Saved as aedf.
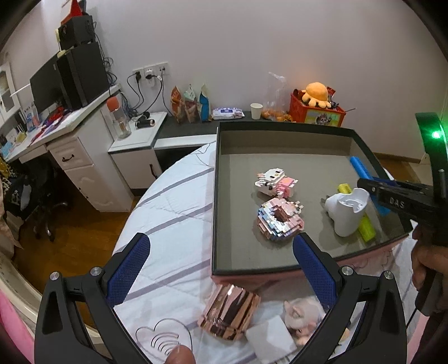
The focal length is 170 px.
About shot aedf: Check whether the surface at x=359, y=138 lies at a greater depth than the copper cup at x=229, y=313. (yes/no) yes
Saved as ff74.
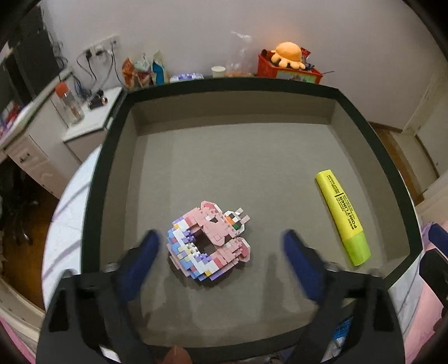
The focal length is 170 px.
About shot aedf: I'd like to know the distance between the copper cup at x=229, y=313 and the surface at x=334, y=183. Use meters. 0.256m
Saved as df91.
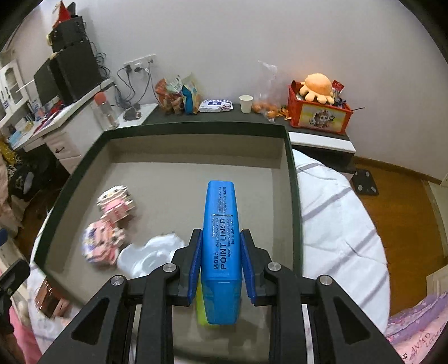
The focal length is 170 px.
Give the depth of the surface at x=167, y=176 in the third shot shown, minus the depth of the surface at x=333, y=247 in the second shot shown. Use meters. 0.102m
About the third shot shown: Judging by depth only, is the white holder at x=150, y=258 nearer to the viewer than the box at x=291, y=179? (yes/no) yes
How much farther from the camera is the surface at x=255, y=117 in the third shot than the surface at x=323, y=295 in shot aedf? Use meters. 0.836m
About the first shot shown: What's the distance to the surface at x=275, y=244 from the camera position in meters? 0.195m
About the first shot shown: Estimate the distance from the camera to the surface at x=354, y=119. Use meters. 1.039m
